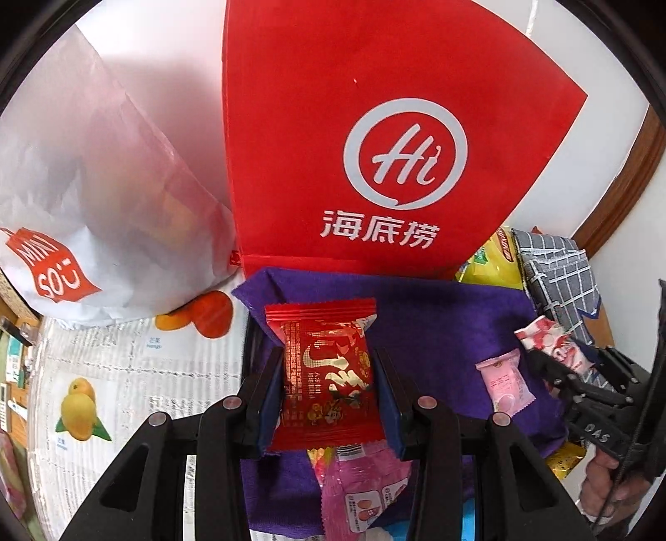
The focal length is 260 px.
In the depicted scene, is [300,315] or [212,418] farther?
[300,315]

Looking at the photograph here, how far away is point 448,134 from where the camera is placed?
0.402ft

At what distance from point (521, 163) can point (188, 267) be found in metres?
0.274

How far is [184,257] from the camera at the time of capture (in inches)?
7.13

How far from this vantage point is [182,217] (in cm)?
16.6

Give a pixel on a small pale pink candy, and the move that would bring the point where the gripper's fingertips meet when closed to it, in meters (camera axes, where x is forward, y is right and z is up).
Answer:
(506, 381), offset (0.069, 0.178, -0.058)

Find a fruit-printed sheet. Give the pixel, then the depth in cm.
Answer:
[125,375], 16.8 cm

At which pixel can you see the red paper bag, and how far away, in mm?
(391,133), 126 mm

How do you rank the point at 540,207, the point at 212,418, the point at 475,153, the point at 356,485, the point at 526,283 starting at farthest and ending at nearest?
the point at 540,207, the point at 526,283, the point at 475,153, the point at 356,485, the point at 212,418

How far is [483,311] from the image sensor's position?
0.853 feet

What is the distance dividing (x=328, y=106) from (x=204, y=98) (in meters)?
0.145

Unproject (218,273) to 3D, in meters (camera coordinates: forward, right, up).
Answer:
(0.228, -0.104, 0.015)

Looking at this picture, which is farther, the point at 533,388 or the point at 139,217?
the point at 533,388

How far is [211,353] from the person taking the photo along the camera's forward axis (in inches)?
7.94

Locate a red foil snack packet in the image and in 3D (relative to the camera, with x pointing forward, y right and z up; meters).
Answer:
[327, 375], at (0.098, 0.000, -0.034)

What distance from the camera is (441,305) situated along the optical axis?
0.837ft

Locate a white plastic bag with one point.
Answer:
(96, 187)

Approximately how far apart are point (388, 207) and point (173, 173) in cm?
16.3

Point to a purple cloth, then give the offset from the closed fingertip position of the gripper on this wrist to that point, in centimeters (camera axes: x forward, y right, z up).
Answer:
(437, 316), offset (12.3, 11.6, 0.5)

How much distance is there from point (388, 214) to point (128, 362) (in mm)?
259

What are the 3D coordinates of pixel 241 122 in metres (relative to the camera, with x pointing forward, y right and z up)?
(0.112, -0.047, 0.090)

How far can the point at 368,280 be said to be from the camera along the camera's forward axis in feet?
0.762

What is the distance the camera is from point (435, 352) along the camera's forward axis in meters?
0.233
